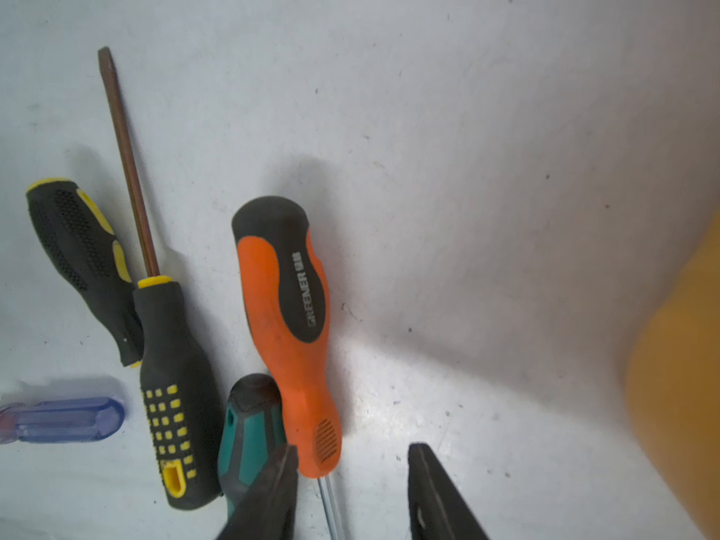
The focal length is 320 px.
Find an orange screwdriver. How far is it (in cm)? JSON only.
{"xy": [281, 271], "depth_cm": 10.2}
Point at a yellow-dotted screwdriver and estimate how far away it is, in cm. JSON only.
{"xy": [184, 405], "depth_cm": 12.9}
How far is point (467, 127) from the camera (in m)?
0.107
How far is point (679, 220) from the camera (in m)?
0.096
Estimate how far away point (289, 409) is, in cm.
11.8
